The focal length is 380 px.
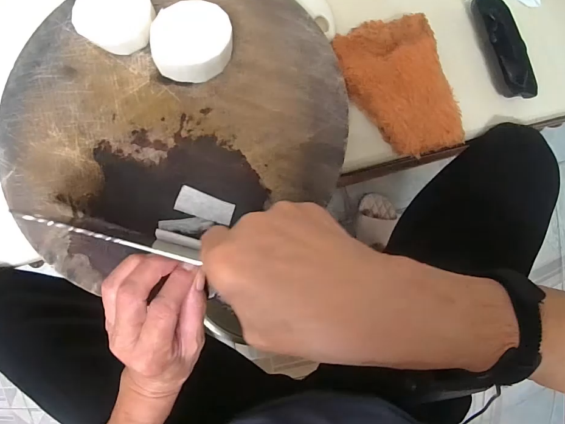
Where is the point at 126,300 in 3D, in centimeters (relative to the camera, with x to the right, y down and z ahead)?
(-10.0, 5.8, 22.3)

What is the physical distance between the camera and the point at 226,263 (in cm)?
17.2

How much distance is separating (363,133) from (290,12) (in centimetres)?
12.0

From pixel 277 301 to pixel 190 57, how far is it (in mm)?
184

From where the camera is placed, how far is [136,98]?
0.910ft

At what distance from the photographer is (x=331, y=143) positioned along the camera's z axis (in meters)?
0.284

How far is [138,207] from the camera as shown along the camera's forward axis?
0.899ft

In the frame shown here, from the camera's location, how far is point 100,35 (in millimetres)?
246

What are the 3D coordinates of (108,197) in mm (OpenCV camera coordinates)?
(-136, -13, 273)

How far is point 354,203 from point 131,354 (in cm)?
64.0

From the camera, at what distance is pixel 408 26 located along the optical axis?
0.303 m

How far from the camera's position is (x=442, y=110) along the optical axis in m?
0.312

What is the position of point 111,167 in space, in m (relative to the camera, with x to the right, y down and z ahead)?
(-0.134, -0.037, 0.275)

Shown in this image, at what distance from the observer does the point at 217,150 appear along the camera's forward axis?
0.920ft

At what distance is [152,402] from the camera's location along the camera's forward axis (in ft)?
0.886
